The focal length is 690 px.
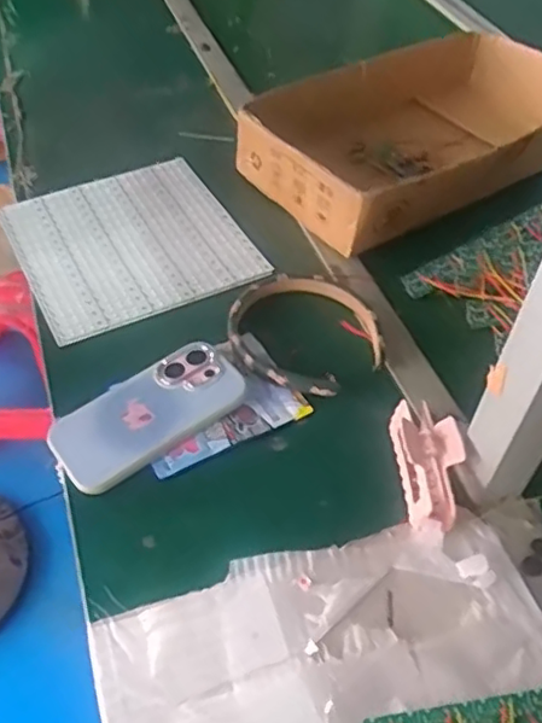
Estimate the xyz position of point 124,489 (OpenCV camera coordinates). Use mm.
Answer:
(-117, 103, 546)

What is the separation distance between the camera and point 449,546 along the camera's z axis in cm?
51.1

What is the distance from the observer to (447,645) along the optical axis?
1.532 ft

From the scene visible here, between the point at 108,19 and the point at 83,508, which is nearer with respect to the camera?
the point at 83,508

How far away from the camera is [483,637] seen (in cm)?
47.1

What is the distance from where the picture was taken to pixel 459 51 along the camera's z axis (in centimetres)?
97.0

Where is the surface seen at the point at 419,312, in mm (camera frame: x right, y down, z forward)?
(150, -49, 716)

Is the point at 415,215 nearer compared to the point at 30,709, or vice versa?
the point at 415,215

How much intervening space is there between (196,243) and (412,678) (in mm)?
489

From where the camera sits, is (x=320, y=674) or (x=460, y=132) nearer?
(x=320, y=674)

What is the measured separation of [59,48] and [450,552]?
1009 millimetres

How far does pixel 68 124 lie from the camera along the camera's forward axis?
3.063 feet

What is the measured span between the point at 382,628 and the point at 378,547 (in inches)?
2.40

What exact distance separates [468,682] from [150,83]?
2.873ft

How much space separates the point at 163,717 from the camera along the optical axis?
1.414 ft

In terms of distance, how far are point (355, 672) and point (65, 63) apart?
0.993m

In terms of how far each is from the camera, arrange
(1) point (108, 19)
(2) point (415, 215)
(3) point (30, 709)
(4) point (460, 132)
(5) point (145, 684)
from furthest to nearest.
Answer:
(1) point (108, 19)
(3) point (30, 709)
(4) point (460, 132)
(2) point (415, 215)
(5) point (145, 684)

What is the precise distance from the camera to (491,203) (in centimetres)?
82.3

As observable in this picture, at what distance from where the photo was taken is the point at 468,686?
44.9 centimetres

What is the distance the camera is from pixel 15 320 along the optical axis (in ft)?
3.871

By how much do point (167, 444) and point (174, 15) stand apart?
80.2 cm

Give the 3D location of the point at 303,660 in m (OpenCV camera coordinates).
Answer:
(0.022, 0.199, 0.453)

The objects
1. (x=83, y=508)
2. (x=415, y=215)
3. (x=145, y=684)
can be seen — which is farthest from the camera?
(x=415, y=215)
